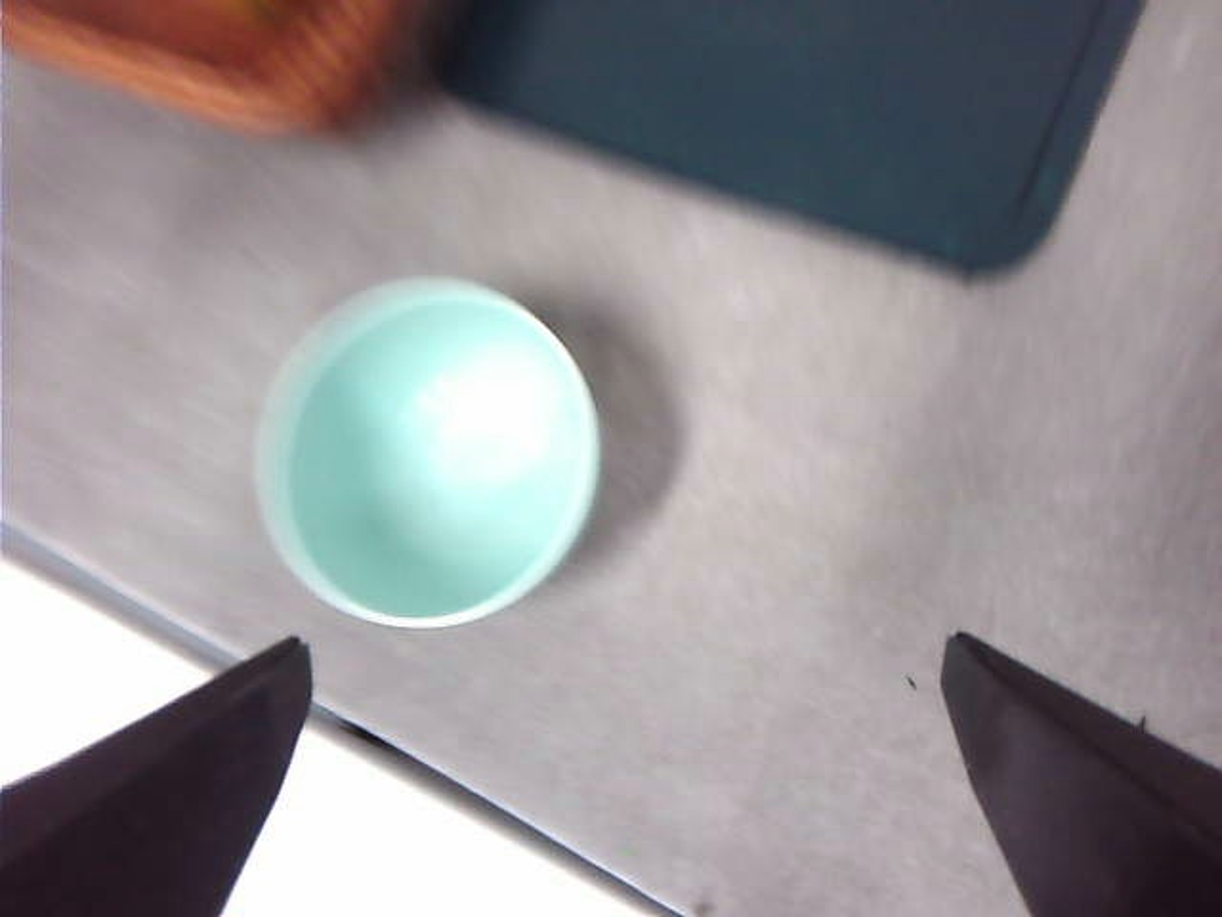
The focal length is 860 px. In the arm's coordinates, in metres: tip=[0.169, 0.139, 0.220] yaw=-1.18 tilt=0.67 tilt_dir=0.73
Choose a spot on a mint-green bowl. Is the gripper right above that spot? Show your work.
Mint-green bowl: pixel (430, 453)
Where the gripper would land: (766, 673)
Gap right in the image ≈ -0.129 m
Gap up in the image ≈ 0.085 m
Image right, in the arm's axes = (cos(yaw), sin(yaw)) = (cos(-1.18), sin(-1.18)) = (0.381, -0.925)
Image up, in the arm's axes = (-sin(yaw), cos(yaw)) = (0.925, 0.381)
Move = gap right × image right + gap up × image up = -0.129 × (0.381, -0.925) + 0.085 × (0.925, 0.381) = (0.029, 0.152) m
Goal = tip + move = (0.169, 0.139) + (0.029, 0.152) = (0.198, 0.291) m
Length of the move = √(0.029² + 0.152²) = 0.155 m
Lined up (within 0.02 m)? 0.155 ≥ 0.02, so no
